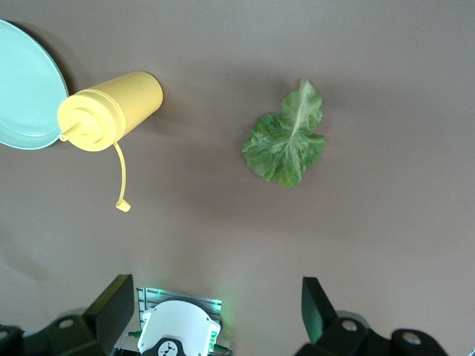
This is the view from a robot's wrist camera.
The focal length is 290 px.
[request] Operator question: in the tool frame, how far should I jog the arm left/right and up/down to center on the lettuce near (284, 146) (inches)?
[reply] Go 3.3 in right and 3.1 in up.
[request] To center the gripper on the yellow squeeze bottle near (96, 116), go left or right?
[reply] It's left for the yellow squeeze bottle near (96, 116).
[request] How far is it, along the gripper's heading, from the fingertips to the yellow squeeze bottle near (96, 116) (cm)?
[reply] 14.3 cm or so.
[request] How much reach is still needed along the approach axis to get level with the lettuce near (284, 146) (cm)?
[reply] 29.0 cm forward.
